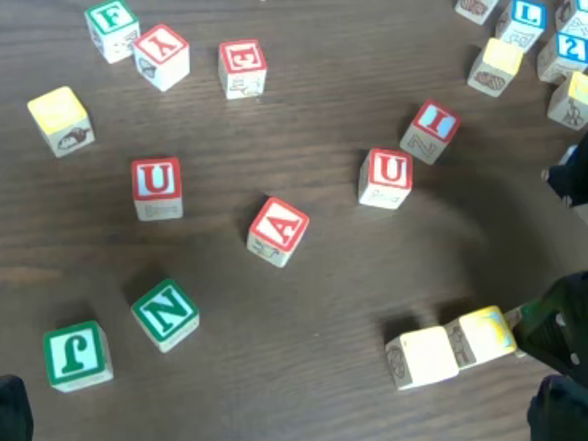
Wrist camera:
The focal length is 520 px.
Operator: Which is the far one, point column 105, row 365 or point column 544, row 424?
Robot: Point column 105, row 365.
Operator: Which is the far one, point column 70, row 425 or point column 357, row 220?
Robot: Point column 357, row 220.
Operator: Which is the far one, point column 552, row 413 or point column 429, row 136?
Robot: Point column 429, row 136.
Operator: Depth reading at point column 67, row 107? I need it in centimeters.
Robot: 33.9 cm.
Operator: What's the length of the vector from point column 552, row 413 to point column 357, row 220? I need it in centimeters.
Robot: 28.1 cm.
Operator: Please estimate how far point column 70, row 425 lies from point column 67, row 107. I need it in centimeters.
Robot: 20.0 cm.
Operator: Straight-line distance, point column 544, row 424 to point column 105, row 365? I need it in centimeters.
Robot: 23.8 cm.
